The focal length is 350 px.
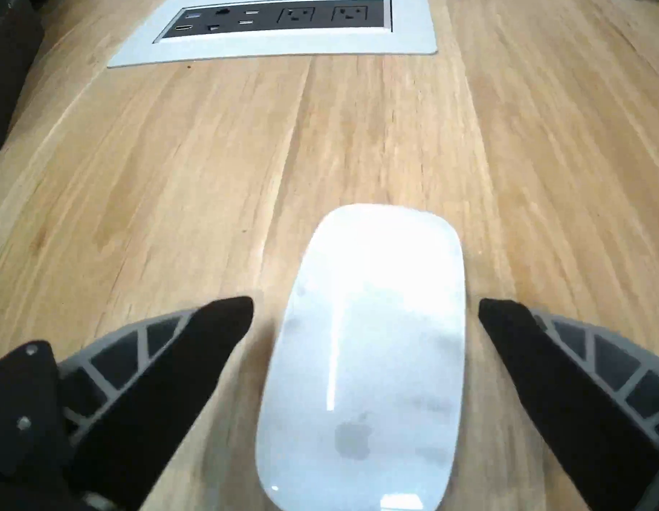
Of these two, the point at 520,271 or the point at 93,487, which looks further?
the point at 520,271

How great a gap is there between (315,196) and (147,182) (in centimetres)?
8.8

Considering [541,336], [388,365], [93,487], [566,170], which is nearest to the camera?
[93,487]

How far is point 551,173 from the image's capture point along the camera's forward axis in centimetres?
15.1

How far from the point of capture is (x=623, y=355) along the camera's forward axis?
0.212 ft

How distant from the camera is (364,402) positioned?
10.2 centimetres

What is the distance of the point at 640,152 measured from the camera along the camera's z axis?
5.92 inches

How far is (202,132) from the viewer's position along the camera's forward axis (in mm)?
190

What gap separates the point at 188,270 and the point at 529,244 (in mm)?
141

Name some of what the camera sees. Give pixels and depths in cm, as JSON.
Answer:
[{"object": "white mouse", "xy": [367, 357], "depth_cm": 10.6}]

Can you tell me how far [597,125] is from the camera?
163 millimetres

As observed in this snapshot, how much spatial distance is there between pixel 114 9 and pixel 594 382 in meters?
0.458

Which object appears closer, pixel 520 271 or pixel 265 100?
pixel 520 271

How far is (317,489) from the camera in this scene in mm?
98

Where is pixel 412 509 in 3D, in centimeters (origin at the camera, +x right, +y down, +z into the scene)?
(2.1, 7.0, 9.2)

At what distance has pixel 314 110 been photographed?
0.190m

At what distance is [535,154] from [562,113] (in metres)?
0.042

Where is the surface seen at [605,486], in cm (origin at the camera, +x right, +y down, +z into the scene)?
(5.2, 4.6, 5.6)
